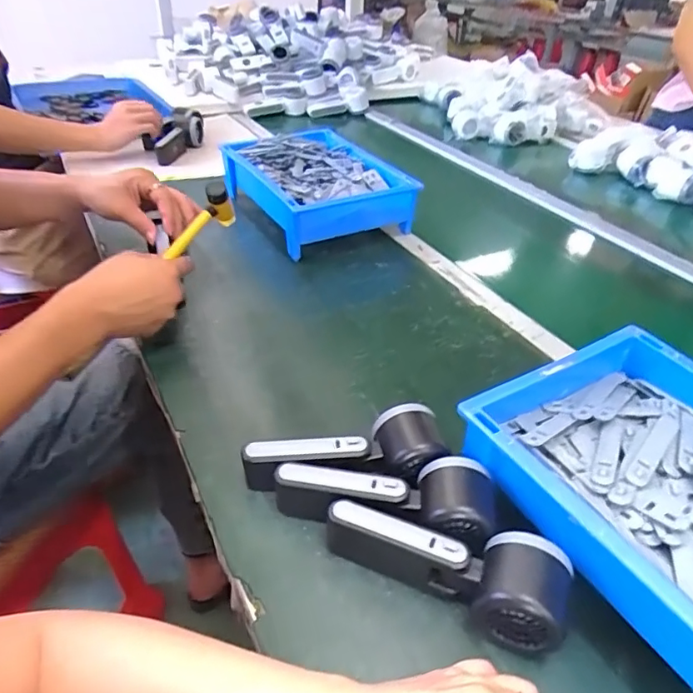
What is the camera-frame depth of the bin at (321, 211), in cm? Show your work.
Edge pixels: (230, 199), (403, 172)
Physical size across the line of sight ≈ 28.7 cm
Size in pixels = √((403 - 230)² + (199 - 172)²) = 175 px
Focal length ≈ 530 px
Depth = focal length · physical size / size in pixels = 530 · 28.7 / 175 = 86.9 cm
